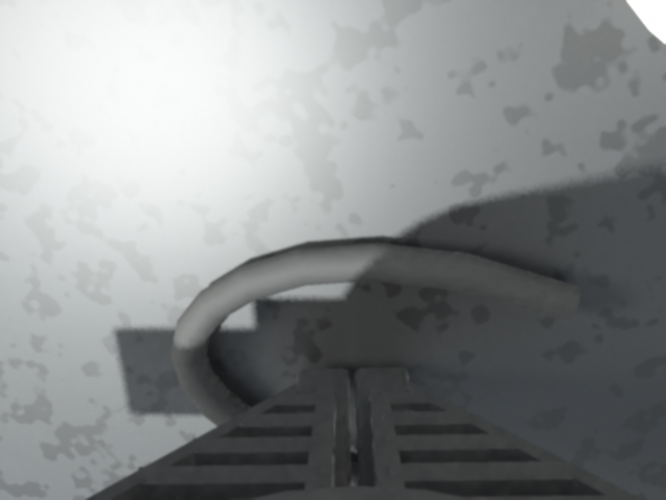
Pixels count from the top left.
Operator: From the viewpoint of this shot, is point x=189, y=193 under 6 centimeters away?
Robot: no
Operator: From the viewpoint of this shot, is point x=149, y=203 under 20 centimeters away?
Robot: yes
Operator: From the viewpoint of this shot, is point x=562, y=251 under 5 centimeters away?
Robot: no
Operator: From the viewpoint of this shot, is point x=398, y=117 under 20 centimeters away?
Robot: yes
